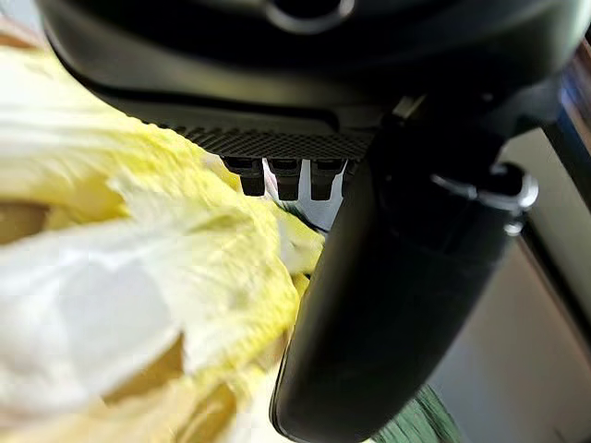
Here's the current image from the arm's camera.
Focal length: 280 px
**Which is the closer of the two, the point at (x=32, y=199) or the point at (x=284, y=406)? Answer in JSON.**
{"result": "point at (x=284, y=406)"}

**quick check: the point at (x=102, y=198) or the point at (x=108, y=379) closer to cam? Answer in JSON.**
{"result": "point at (x=108, y=379)"}

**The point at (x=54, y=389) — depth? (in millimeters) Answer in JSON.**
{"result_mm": 100}

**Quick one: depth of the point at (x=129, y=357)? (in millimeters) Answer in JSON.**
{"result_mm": 123}

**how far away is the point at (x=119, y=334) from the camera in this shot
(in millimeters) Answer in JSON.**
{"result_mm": 121}

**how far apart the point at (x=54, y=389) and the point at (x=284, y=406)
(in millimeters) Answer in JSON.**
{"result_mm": 88}

